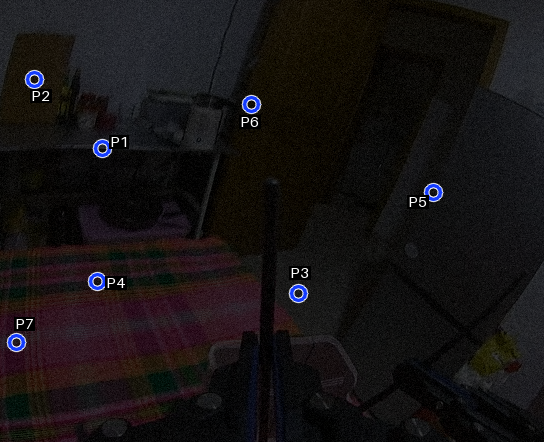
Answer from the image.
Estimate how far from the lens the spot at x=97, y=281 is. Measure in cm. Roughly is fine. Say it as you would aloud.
Forty-six centimetres.
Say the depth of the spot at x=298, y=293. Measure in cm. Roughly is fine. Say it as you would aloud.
One hundred eighty-four centimetres.
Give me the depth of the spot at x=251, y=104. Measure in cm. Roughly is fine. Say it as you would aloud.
One hundred forty-six centimetres.
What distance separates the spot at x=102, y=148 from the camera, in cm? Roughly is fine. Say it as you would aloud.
One hundred two centimetres.
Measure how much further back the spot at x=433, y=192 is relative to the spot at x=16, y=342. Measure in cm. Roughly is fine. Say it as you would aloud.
Seventy-two centimetres.
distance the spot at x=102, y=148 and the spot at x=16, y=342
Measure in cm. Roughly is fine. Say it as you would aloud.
Ninety centimetres.
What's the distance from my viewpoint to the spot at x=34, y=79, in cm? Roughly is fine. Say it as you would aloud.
Ninety-eight centimetres.
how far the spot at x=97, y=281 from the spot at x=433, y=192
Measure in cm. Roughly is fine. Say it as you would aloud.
One hundred six centimetres.
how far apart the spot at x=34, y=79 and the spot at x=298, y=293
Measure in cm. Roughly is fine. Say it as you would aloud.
One hundred eighty-six centimetres.
